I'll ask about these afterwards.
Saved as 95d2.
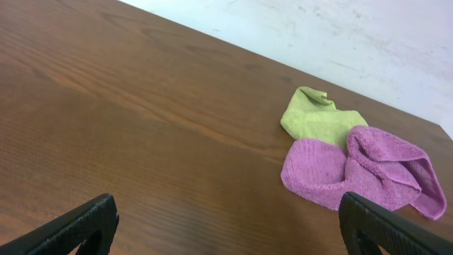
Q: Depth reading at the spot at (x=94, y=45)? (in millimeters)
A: 399
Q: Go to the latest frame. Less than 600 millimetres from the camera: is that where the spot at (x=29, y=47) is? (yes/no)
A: Yes
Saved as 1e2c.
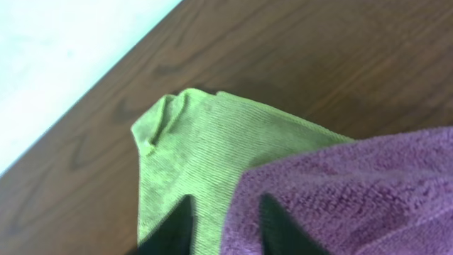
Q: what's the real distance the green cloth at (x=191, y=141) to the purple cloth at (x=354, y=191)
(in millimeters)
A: 126
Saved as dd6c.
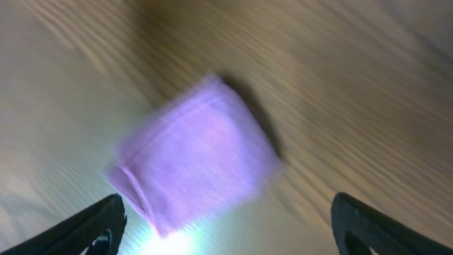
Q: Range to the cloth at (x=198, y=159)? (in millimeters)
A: 215
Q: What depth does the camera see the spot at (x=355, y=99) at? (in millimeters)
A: 236
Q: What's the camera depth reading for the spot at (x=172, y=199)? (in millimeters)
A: 216
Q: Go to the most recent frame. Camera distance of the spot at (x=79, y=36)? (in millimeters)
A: 291
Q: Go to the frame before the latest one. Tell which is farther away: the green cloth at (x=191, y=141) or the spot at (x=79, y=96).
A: spot at (x=79, y=96)
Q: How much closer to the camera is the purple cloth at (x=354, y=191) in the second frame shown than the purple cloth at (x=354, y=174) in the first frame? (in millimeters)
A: 193
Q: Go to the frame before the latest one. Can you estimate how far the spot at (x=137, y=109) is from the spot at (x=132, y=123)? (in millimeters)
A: 19
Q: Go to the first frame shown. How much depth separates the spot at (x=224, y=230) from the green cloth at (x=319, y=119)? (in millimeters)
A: 151
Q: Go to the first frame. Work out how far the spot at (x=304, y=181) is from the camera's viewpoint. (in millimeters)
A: 296
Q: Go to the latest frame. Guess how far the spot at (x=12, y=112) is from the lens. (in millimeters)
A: 305
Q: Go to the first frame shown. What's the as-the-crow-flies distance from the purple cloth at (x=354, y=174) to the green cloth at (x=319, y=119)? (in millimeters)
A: 115
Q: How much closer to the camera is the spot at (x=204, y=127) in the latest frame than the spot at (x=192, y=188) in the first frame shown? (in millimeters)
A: 46
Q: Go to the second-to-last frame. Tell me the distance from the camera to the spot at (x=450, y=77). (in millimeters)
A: 154
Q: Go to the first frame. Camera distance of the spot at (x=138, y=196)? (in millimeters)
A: 236
